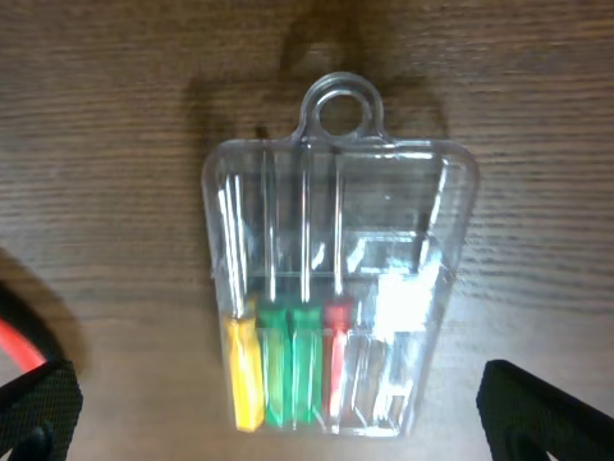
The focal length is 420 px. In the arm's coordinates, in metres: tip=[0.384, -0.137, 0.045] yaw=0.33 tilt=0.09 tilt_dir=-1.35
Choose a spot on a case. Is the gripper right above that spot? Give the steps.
Case: at (338, 210)
Spot straight below the gripper: (278, 254)
Offset right in the image ≈ 0.019 m
Offset up in the image ≈ 0.017 m
Image right, in the arm's axes = (cos(yaw), sin(yaw)) = (cos(0.33), sin(0.33)) = (0.946, 0.324)
Image up, in the arm's axes = (-sin(yaw), cos(yaw)) = (-0.324, 0.946)
Move = offset right × image right + offset up × image up = 0.019 × (0.946, 0.324) + 0.017 × (-0.324, 0.946) = (0.012, 0.022) m
Goal = tip + move = (0.384, -0.137) + (0.012, 0.022) = (0.396, -0.115) m
Distance to move = √(0.012² + 0.022²) = 0.025 m
Lined up (within 0.02 m)? 0.025 ≥ 0.02, so no
